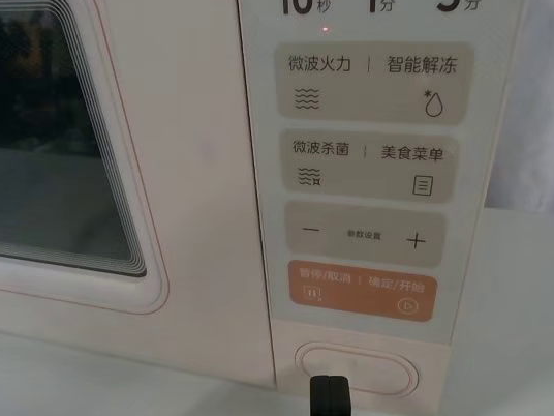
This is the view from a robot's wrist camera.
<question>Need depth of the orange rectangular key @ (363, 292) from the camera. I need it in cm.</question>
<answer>16.5 centimeters</answer>
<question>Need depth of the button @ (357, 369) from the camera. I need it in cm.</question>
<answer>19.1 centimeters</answer>
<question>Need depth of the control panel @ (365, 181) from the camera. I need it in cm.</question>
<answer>14.0 centimeters</answer>
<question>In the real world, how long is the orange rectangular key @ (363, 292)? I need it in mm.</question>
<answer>59 millimeters</answer>
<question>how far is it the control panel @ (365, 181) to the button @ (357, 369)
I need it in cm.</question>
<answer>9.5 centimeters</answer>
